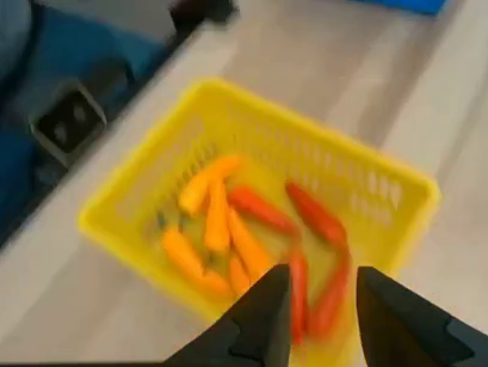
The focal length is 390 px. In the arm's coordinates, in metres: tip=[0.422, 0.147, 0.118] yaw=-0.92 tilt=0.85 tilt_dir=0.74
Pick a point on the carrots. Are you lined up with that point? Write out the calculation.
Carrots: at (223, 234)
Spot straight below the gripper: (327, 343)
Offset right in the image ≈ -0.059 m
Offset up in the image ≈ 0.063 m
Image right, in the arm's axes = (cos(yaw), sin(yaw)) = (cos(-0.92), sin(-0.92)) = (0.606, -0.796)
Image up, in the arm's axes = (-sin(yaw), cos(yaw)) = (0.796, 0.606)
Move = offset right * image right + offset up * image up = -0.059 * (0.606, -0.796) + 0.063 * (0.796, 0.606) = (0.014, 0.085) m
Goal = tip + move = (0.422, 0.147) + (0.014, 0.085) = (0.436, 0.232) m
Length of the move = sqrt(0.014^2 + 0.085^2) = 0.086 m
Lined up (within 0.02 m)? 0.086 >= 0.02, so no
